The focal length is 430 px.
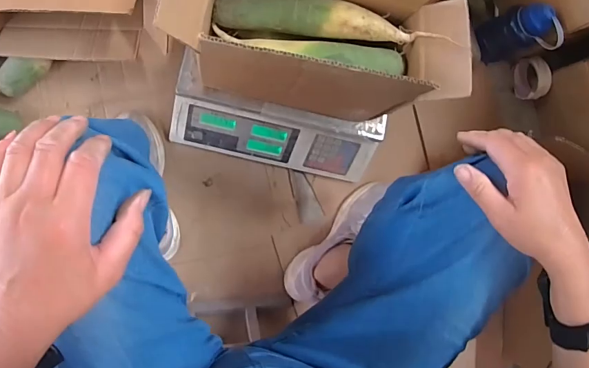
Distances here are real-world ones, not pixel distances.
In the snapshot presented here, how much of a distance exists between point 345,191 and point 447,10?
38.3 centimetres

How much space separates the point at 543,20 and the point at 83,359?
32.11 inches

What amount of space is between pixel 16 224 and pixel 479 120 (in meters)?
0.888

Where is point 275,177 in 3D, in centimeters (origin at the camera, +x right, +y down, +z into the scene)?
(-3.3, -1.1, 74.0)

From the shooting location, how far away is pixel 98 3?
48.0 cm

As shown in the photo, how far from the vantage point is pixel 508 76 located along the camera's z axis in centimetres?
86.7

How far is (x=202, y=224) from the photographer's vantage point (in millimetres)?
715

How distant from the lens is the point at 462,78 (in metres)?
0.451

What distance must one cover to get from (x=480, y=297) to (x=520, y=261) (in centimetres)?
4.8

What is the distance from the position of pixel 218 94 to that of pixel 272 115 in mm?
88

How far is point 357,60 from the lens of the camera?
0.498 m

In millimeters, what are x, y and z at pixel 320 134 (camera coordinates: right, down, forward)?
(41, -78, 677)

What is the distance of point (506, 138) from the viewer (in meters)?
0.327

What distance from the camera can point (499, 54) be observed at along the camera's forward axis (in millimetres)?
847

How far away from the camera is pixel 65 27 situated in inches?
23.12

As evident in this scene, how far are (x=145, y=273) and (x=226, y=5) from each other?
1.179 ft

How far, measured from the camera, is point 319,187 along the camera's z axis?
0.758 m

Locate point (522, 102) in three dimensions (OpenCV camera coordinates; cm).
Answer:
(54.1, -16.4, 88.2)
